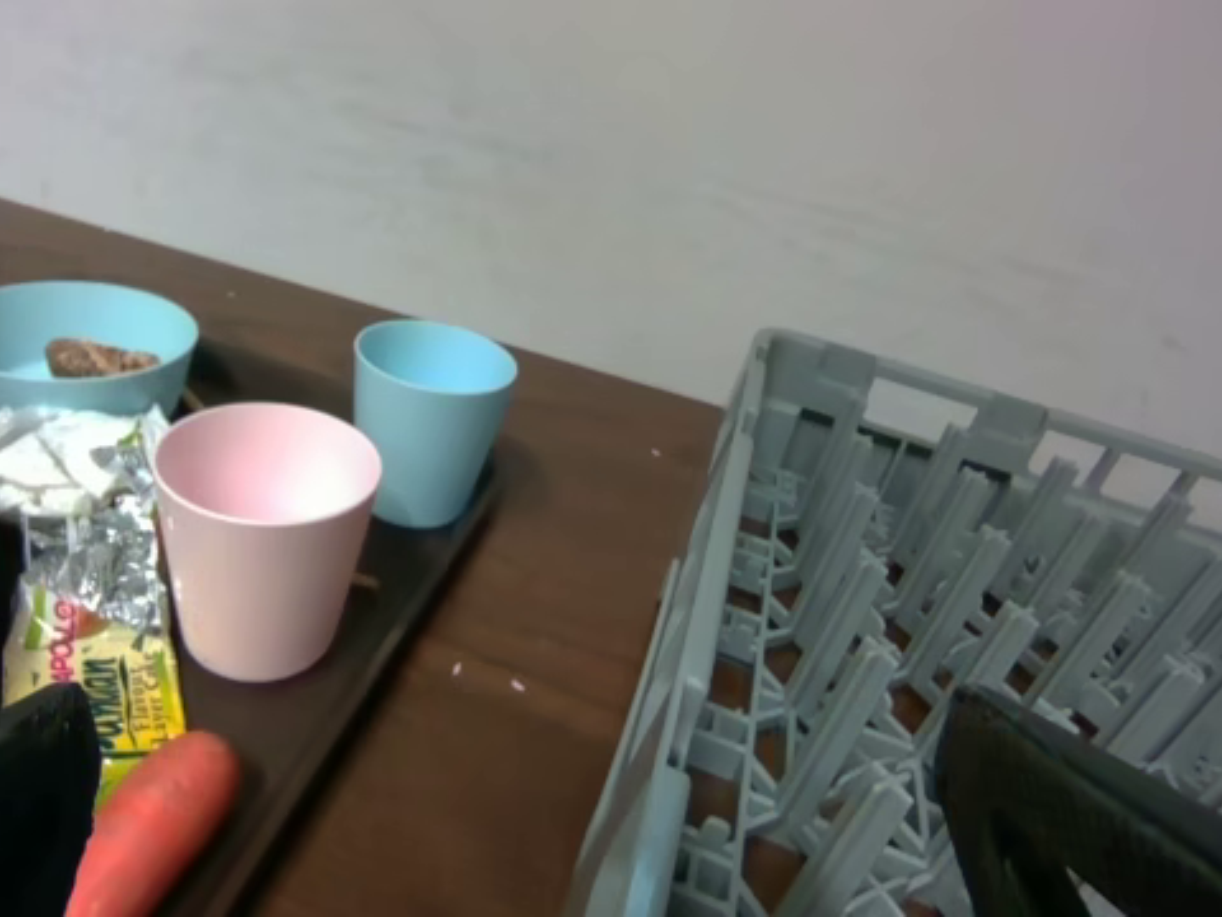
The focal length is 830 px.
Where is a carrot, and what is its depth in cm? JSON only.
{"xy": [159, 816], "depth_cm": 22.9}
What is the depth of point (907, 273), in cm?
54.6
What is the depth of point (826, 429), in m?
0.493
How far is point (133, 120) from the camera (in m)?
0.632
